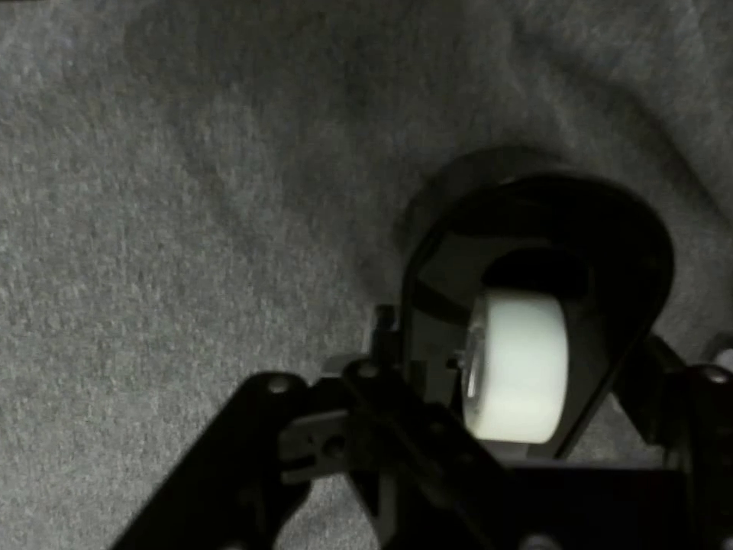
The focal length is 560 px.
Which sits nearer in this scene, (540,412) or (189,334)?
(540,412)

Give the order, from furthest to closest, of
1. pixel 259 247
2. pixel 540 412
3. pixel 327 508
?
pixel 327 508 > pixel 259 247 > pixel 540 412

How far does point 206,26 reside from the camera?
16.7 cm

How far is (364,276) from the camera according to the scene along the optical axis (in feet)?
0.65

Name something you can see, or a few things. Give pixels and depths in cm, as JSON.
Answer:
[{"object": "pale tape roll", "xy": [524, 367], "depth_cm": 13.6}, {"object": "black tape dispenser", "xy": [616, 260], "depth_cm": 12.3}]

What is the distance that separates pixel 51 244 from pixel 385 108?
0.408ft

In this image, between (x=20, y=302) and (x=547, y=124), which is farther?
(x=20, y=302)

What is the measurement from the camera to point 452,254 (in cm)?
12.7

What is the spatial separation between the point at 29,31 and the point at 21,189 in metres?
0.05

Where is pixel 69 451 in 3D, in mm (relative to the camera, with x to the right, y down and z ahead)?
(-124, 74, 243)

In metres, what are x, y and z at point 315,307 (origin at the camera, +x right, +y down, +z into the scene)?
(-0.018, 0.012, 0.206)

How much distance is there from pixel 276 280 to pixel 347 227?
33 millimetres

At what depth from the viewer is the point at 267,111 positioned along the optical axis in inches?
6.93

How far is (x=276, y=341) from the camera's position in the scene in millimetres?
214

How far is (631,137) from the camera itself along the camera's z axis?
0.553 ft

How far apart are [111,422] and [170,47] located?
0.15 meters

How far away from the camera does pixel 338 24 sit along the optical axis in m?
0.16

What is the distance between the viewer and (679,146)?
168 mm
